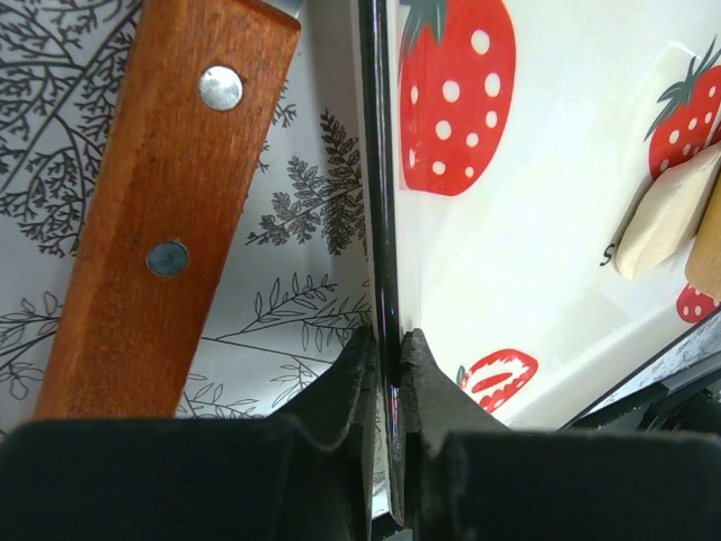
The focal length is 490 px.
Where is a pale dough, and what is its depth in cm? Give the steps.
Position in the image: (664, 224)
Opposite edges: (637, 275), (704, 150)
Apparent size = √((704 - 637)² + (275 - 150)²) = 142 px
True size ≈ 6.1 cm
Distance = focal length × true size / apparent size = 490 × 6.1 / 142 = 21.0 cm
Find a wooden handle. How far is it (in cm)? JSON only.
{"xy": [183, 149], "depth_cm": 7.7}
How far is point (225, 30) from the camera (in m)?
0.07
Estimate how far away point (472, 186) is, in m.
0.14
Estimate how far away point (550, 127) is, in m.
0.15
